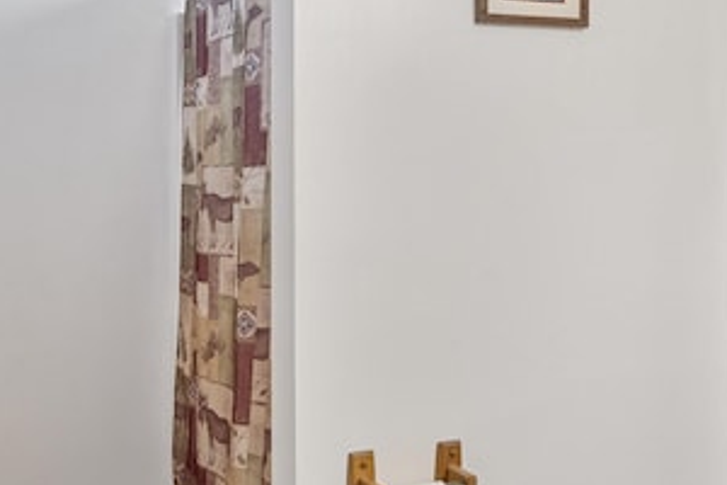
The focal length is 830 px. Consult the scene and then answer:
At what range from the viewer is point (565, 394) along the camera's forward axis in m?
1.42

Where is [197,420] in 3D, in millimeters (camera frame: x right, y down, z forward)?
(-502, 536, 2458)

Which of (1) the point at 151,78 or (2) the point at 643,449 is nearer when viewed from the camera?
(2) the point at 643,449

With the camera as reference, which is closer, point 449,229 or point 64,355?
point 449,229

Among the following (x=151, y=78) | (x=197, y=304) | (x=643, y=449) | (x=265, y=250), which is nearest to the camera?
(x=643, y=449)

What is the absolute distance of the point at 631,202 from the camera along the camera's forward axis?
4.79ft

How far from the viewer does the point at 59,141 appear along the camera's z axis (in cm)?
287

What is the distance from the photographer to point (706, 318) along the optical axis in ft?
5.00

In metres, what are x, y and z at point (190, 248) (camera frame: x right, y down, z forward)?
(-0.55, 0.02, 2.57)

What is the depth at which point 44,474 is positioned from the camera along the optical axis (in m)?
2.85

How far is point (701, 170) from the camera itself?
1506 mm

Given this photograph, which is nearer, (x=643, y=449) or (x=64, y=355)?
(x=643, y=449)

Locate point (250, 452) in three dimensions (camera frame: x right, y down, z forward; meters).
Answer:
(-0.27, 0.49, 1.93)

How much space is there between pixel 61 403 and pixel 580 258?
2115mm

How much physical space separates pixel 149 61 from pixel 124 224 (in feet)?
1.97

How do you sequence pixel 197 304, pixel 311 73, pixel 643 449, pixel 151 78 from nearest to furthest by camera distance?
pixel 311 73, pixel 643 449, pixel 197 304, pixel 151 78

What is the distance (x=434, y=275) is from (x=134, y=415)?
200 cm

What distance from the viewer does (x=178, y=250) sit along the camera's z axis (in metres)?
3.03

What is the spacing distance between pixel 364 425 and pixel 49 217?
1978 millimetres

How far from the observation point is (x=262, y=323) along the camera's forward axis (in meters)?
1.85

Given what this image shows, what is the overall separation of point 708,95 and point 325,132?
2.34ft

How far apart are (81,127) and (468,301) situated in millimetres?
2021

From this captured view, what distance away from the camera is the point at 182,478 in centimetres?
268
